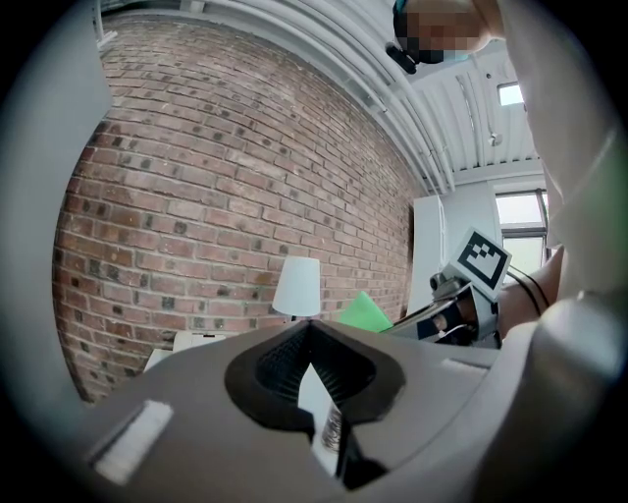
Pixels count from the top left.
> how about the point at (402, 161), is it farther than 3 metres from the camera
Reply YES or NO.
NO
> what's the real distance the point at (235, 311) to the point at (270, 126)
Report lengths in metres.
0.763 metres
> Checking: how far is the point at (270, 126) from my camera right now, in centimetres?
52.5 centimetres
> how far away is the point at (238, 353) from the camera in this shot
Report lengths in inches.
2.2 inches
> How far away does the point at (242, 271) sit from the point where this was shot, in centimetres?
47.8 centimetres
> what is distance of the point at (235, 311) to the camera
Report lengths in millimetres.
457 millimetres
